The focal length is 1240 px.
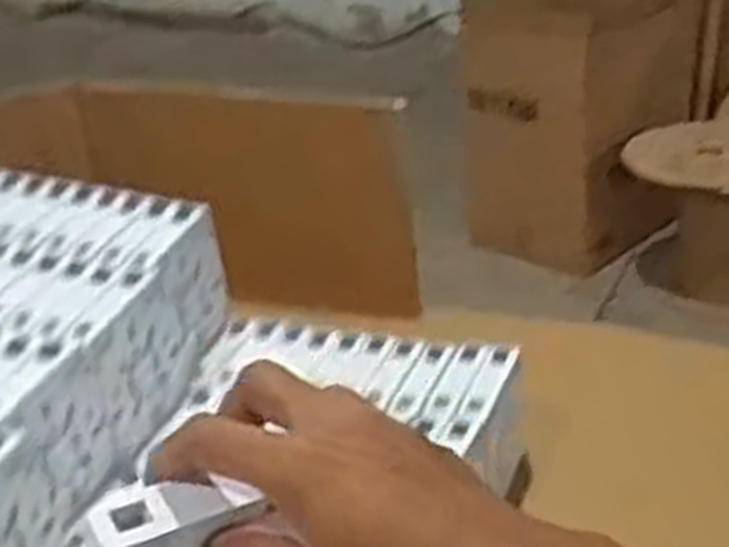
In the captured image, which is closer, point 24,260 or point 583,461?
point 24,260

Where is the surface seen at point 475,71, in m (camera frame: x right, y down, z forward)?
(0.234, -0.418, 2.605)

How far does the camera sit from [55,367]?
2.316ft

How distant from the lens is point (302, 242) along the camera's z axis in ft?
3.560

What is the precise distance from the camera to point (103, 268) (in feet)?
2.630

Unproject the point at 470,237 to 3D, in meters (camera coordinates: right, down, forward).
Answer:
(0.229, -0.077, 2.664)

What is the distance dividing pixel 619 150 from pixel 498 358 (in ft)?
5.389

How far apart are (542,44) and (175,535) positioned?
6.843ft

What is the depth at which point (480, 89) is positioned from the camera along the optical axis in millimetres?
2596

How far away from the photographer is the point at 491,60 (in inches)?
100.12

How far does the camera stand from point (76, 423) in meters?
0.722

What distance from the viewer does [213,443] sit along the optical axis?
0.428 metres

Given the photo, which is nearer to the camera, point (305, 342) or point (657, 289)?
point (305, 342)

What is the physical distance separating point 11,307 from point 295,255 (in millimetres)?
352

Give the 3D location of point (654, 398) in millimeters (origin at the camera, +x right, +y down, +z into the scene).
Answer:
(225, 96, 942)

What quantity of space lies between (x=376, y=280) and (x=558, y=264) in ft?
5.032

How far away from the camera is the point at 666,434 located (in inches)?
37.05

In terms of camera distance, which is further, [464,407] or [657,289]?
[657,289]

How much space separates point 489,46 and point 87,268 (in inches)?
72.82

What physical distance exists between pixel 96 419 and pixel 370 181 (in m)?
0.384

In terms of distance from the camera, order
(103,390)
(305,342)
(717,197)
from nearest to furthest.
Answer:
(103,390), (305,342), (717,197)

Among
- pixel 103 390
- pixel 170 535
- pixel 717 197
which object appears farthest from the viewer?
pixel 717 197

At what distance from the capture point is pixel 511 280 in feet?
8.543
